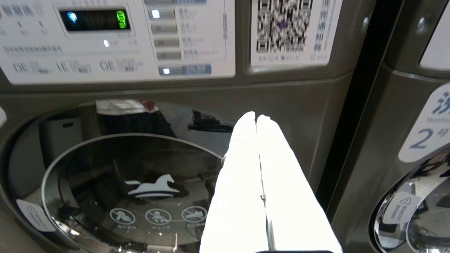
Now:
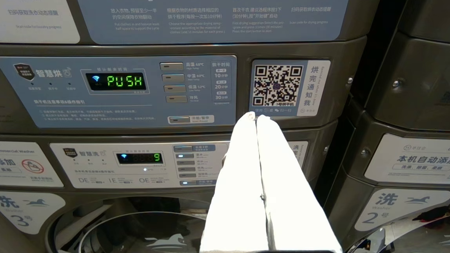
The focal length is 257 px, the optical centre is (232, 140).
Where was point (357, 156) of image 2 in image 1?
[410, 34]
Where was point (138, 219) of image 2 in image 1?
[113, 149]
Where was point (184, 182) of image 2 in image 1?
[165, 69]
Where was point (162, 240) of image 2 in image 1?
[147, 185]
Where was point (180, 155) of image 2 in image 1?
[155, 13]
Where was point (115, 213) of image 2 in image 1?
[80, 136]
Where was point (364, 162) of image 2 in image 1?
[421, 42]
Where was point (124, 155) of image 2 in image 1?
[71, 15]
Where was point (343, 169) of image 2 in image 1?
[386, 65]
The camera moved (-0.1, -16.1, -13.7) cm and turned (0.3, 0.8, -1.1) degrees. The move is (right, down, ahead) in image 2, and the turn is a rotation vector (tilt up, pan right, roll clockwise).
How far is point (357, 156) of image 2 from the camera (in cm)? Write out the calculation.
Same point in image 1: (410, 34)
Lens distortion: small
Corrected for the turn = (410, 34) rotated by (-0.3, -0.8, 1.1) degrees = (406, 40)
Shift in y = 40 - 156 = -116 px
Pixels from centre = 40 - 140 = -100 px
Depth = (focal length · move down - pixels from centre · move ahead) / shift = (257 · (-16.1) - (-100) · (-13.7)) / (-116) = (-4137.7 - 1370) / (-116) = -5507.7 / (-116) = 47.5 cm
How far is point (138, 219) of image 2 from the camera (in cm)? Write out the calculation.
Same point in image 1: (113, 149)
Lens distortion: small
Corrected for the turn = (113, 149) rotated by (-0.3, -0.8, 1.1) degrees = (108, 148)
Shift in y = 148 - 219 = -71 px
Pixels from centre = 148 - 140 = 8 px
Depth = (focal length · move down - pixels from centre · move ahead) / shift = (257 · (-16.1) - 8 · (-13.7)) / (-71) = (-4137.7 - (-109.6)) / (-71) = -4028.1 / (-71) = 56.7 cm
